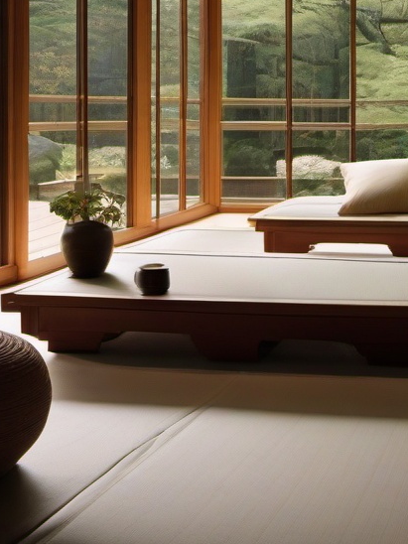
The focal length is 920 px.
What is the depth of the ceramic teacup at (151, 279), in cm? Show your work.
Opposite edges: (134, 279), (170, 279)
Physical size ~ 13.5 cm
Apparent size = 170 - 134 = 36 px
Depth = focal length * physical size / apparent size = 920 * 13.5 / 36 = 345.0 cm
